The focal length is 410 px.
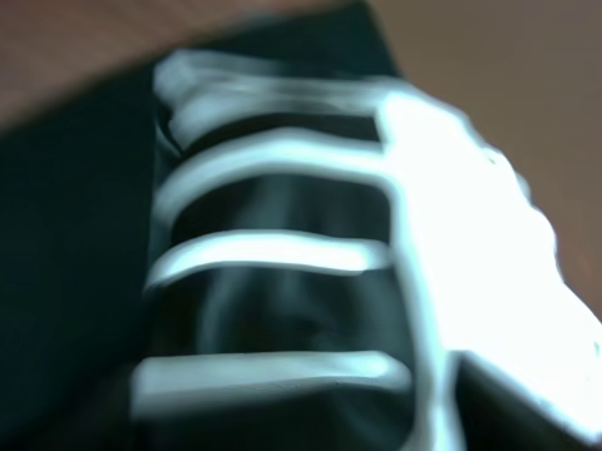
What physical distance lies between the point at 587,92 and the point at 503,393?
0.345 m

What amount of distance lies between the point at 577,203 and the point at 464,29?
0.220m

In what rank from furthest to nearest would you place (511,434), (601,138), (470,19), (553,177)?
(553,177)
(601,138)
(470,19)
(511,434)

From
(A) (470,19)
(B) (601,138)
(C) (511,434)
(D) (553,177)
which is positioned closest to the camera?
(C) (511,434)

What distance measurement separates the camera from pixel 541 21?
0.974 ft

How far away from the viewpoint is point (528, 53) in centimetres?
31.8

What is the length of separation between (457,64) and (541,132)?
0.331 feet

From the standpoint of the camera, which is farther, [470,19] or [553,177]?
[553,177]

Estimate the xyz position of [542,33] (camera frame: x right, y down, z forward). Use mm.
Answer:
(181, -145, 302)

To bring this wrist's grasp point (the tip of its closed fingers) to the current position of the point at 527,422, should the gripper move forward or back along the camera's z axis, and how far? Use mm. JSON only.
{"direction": "back", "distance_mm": 33}

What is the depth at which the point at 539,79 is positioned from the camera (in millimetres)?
329

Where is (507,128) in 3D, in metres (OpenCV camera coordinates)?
(0.192, -0.091, 0.377)

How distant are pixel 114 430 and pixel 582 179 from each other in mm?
444

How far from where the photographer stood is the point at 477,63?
0.341 metres

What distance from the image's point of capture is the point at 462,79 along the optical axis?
35.8cm

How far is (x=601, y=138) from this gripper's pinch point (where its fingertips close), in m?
0.377

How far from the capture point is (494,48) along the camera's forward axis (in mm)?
326

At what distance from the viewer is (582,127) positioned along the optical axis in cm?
34.5

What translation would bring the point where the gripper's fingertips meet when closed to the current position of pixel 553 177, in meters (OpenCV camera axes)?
(0.250, -0.082, 0.303)

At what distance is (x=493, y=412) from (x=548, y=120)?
1.193ft

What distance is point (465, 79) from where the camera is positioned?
357 mm

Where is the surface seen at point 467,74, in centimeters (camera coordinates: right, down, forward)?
(14.5, -13.2, 35.2)

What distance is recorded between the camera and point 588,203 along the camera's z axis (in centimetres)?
40.4

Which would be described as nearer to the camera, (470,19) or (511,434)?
(511,434)

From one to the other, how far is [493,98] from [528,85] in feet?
0.098
